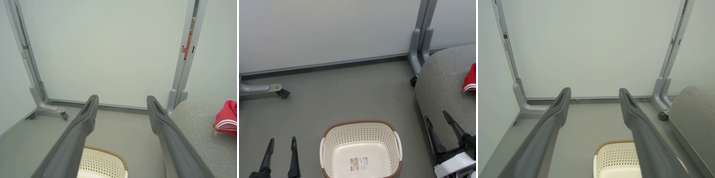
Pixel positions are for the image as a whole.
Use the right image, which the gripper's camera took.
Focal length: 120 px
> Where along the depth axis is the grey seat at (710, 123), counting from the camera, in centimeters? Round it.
About 46 centimeters.
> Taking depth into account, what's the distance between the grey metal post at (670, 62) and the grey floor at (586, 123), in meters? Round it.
About 0.69 meters.
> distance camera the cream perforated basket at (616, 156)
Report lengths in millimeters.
About 520 millimeters.
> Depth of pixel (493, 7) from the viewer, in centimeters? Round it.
About 45 centimeters.
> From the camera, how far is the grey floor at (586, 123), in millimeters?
About 767 millimeters.
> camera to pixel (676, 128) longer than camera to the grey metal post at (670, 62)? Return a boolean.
False
